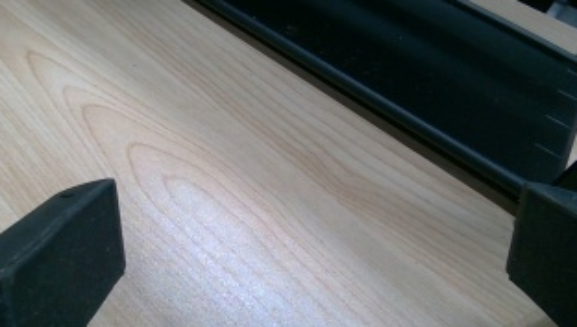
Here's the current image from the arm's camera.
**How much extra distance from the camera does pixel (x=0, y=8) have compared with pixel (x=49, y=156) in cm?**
6.4

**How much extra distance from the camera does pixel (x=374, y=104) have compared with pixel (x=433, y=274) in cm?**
6.3

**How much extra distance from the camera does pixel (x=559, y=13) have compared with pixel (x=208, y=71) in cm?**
100.0

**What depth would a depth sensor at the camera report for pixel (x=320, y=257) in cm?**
16.6

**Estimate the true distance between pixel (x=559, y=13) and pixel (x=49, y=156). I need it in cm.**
148.7

